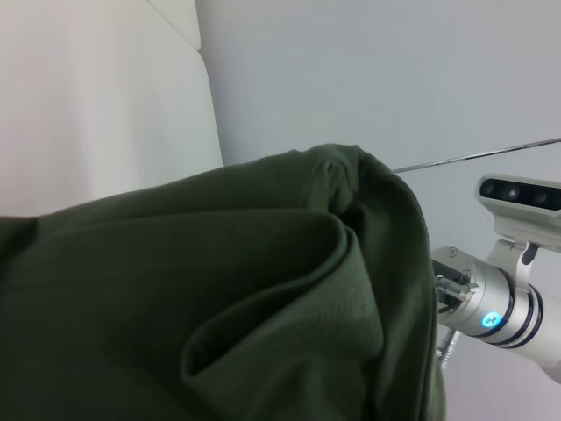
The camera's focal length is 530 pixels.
depth reading for the spot at column 516, row 271 (inches): 13
3D distance between the spot at column 533, row 368 and the spot at column 152, row 37 (inches): 21
the spot at column 533, row 368 depth estimate (inches): 24
the spot at column 430, row 19 distance from lens (inches): 25
camera range to the spot at column 152, row 37 (inches): 21
